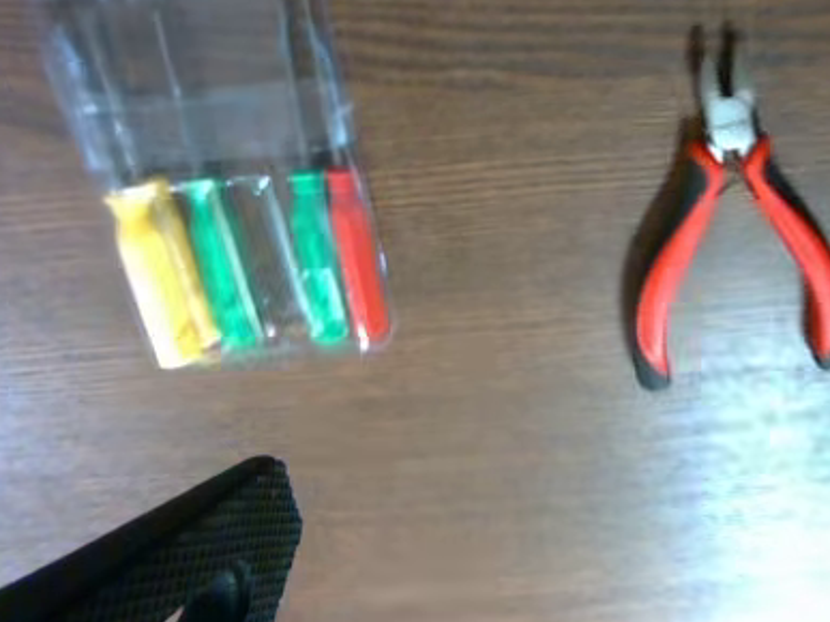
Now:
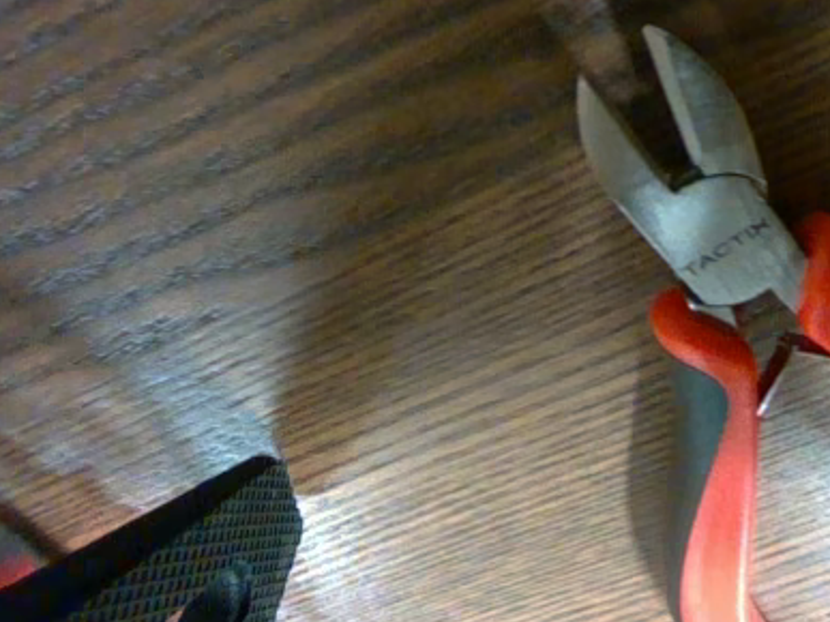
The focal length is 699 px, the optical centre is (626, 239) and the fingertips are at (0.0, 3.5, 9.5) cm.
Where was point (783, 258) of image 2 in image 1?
[750, 137]
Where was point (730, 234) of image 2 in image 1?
[734, 120]
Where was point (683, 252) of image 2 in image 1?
[714, 120]
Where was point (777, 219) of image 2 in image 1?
[751, 121]
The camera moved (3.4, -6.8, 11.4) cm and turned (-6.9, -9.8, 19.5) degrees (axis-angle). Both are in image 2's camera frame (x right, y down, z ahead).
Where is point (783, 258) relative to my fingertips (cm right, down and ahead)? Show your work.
Same point in image 1: (750, 137)
Lens distortion: small
Corrected for the turn = (750, 137) rotated by (6.9, 9.8, -19.5) degrees = (822, -16)
Shift in y = -16 - 258 = -274 px
Pixels from centre = -16 - 239 = -255 px
Depth = (focal length * move down - pixels from centre * move ahead) / shift = (699 * (-6.8) - (-255) * 11.4) / (-274) = (-4753.2 - (-2907)) / (-274) = -1846.2 / (-274) = 6.7 cm
Right of the camera = (x - centre x) * depth / focal length = (783 - 626) * 6.7 / 699 = 1.5 cm
Down from the camera = (y - centre y) * depth / focal length = (258 - 239) * 6.7 / 699 = 0.2 cm
Offset = (right, down, depth) - fingertips = (1.5, 0.2, 6.7) - (0.0, 3.5, 9.5) = (1.5, -3.3, -2.8) cm
Would the fingertips close on that exact spot? no
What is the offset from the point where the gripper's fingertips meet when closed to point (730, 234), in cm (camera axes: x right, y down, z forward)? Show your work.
Same point in image 1: (734, 120)
Lens distortion: small
Corrected for the turn = (734, 120) rotated by (6.9, 9.8, -19.5) degrees = (799, -26)
Shift in y = -26 - 234 = -260 px
Pixels from centre = -26 - 239 = -265 px
Depth = (focal length * move down - pixels from centre * move ahead) / shift = (699 * (-6.8) - (-265) * 11.4) / (-260) = (-4753.2 - (-3021)) / (-260) = -1732.2 / (-260) = 6.7 cm
Right of the camera = (x - centre x) * depth / focal length = (730 - 626) * 6.7 / 699 = 1.0 cm
Down from the camera = (y - centre y) * depth / focal length = (234 - 239) * 6.7 / 699 = 0.0 cm
Offset = (right, down, depth) - fingertips = (1.0, 0.0, 6.7) - (0.0, 3.5, 9.5) = (1.0, -3.5, -2.8) cm
Would the fingertips close on that exact spot? no
